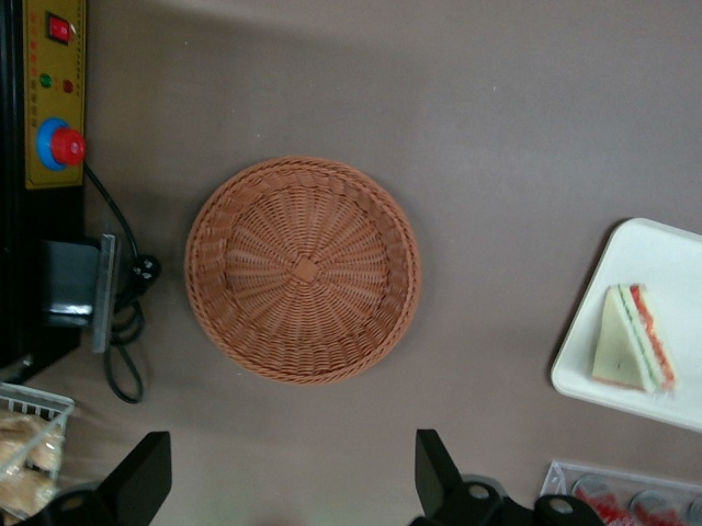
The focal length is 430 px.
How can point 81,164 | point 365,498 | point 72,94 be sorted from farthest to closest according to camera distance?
point 365,498 → point 81,164 → point 72,94

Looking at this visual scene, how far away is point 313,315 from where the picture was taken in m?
0.575

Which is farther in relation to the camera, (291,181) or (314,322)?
(314,322)

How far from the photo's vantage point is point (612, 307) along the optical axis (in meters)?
0.580

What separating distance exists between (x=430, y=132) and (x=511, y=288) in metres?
0.238

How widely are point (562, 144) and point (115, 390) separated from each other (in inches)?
27.48

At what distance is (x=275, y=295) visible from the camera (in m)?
0.568

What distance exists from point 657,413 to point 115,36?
891mm

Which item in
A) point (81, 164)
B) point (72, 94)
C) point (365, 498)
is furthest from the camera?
point (365, 498)

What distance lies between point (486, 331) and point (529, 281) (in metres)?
0.091

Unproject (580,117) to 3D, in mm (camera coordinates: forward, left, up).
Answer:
(528, -283, 188)

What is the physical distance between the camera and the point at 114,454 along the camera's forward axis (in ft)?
2.118

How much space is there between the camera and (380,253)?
554 millimetres

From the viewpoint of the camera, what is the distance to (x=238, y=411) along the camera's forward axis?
2.060 feet

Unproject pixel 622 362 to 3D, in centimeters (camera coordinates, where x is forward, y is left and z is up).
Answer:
(59.4, -37.8, -13.2)

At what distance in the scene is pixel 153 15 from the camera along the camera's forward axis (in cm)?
50.3

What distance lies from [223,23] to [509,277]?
0.484 m

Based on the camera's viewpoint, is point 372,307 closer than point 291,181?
No

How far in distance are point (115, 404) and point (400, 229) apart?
492mm

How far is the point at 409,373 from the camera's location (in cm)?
61.2

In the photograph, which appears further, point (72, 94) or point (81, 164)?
point (81, 164)

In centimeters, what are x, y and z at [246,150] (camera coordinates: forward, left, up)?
(53.8, 13.6, 14.9)

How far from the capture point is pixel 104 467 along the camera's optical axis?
651 millimetres
